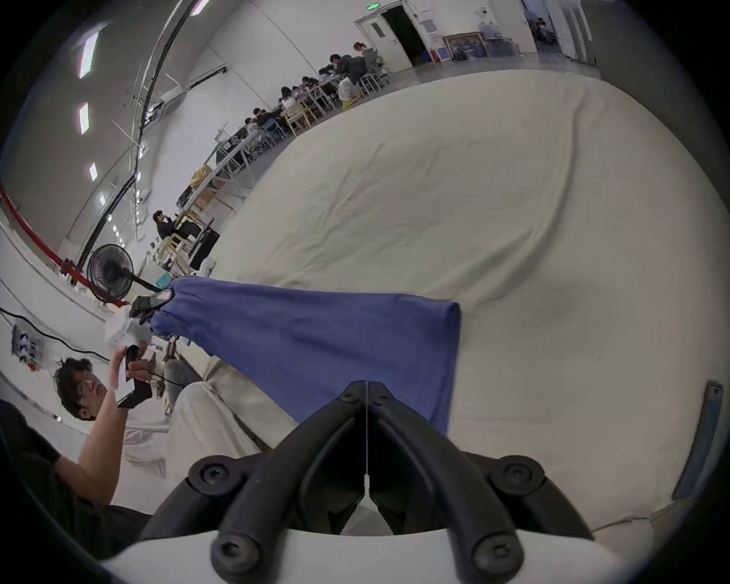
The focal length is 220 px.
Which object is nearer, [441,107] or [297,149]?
[441,107]

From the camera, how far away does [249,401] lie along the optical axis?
0.323 meters

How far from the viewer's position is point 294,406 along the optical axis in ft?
0.861

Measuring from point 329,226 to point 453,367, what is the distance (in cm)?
35.2

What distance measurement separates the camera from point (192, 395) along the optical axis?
13.41 inches

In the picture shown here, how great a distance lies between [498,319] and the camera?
7.89 inches

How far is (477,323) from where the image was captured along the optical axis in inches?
8.27

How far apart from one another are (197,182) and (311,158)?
0.714 m

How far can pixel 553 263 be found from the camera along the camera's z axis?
0.189 meters

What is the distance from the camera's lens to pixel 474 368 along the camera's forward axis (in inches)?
7.56

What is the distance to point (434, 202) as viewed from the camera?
0.319m

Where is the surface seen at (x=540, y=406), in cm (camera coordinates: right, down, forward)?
(16.3, 10.6, 14.1)

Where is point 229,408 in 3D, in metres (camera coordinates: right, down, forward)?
(-0.269, 0.232, 0.342)

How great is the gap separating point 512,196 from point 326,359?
347mm

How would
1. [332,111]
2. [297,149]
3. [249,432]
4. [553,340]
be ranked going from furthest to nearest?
[332,111] > [297,149] > [249,432] > [553,340]

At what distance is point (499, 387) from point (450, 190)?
0.965ft

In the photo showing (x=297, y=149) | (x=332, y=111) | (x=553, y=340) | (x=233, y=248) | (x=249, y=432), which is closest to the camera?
(x=553, y=340)

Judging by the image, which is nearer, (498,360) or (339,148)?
(498,360)

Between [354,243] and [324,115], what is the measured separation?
5.549m

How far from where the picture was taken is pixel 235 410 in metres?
0.331

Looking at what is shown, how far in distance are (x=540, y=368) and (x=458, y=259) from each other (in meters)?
0.158

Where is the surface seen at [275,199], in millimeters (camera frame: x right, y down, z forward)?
(-320, -332, 702)

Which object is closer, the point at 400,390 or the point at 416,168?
the point at 400,390
